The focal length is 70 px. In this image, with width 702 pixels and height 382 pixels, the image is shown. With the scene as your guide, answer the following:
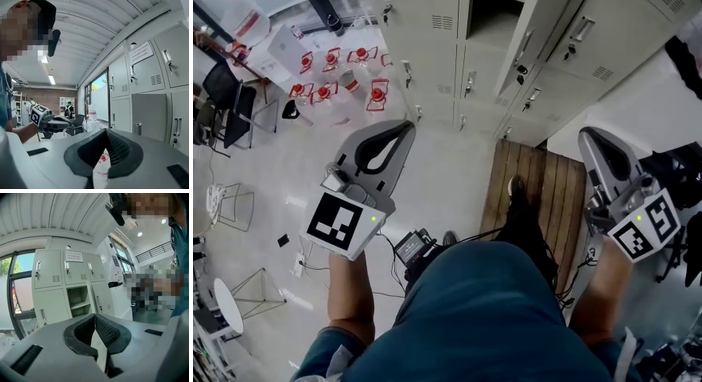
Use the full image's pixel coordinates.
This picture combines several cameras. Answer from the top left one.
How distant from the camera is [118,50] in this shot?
140.3cm

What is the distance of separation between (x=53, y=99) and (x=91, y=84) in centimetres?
300.9

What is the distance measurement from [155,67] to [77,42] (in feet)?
6.564

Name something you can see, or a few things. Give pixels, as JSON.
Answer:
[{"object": "door", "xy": [150, 114]}]

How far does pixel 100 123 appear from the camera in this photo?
2607 millimetres

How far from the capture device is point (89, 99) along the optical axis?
12.638ft

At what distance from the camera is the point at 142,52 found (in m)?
0.422

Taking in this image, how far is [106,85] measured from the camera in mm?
2313

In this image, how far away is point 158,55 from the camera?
11.96 inches

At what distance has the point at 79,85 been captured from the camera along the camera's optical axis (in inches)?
180.01

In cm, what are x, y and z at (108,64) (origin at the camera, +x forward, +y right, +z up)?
(208.9, 46.7, 101.2)

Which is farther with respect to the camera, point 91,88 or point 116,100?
point 91,88

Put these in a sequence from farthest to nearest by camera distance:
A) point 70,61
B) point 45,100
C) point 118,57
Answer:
point 45,100, point 70,61, point 118,57

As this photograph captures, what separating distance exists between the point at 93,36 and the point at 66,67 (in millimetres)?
1851

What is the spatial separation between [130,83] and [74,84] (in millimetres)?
4916

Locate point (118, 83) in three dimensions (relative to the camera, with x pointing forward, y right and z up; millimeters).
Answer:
(699, 261, 124)

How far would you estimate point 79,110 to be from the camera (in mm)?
4528

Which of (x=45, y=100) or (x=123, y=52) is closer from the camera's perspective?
(x=123, y=52)
